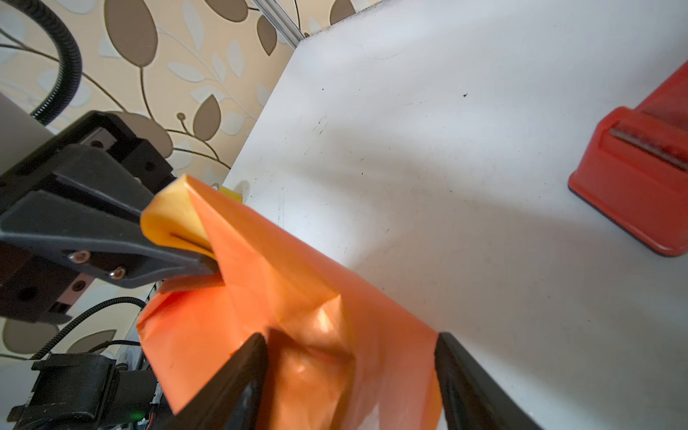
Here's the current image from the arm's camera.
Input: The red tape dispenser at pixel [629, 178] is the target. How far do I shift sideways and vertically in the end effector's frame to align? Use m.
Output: right by 0.133; up by 0.049
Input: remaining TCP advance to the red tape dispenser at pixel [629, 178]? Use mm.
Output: 45
